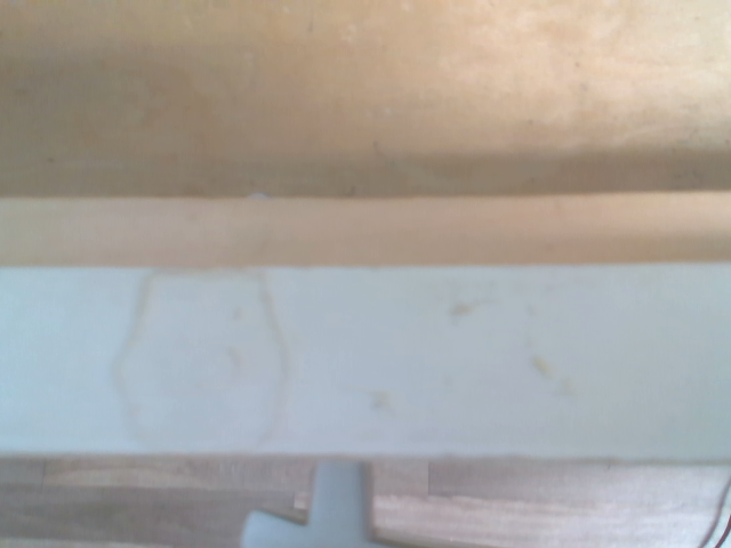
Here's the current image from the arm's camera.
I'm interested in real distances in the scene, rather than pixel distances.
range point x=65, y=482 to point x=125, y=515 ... 91 mm.
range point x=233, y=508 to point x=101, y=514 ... 172 mm.
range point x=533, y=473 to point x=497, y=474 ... 45 mm.
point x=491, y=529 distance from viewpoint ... 860 mm.
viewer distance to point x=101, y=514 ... 896 mm.
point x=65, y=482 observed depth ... 906 mm.
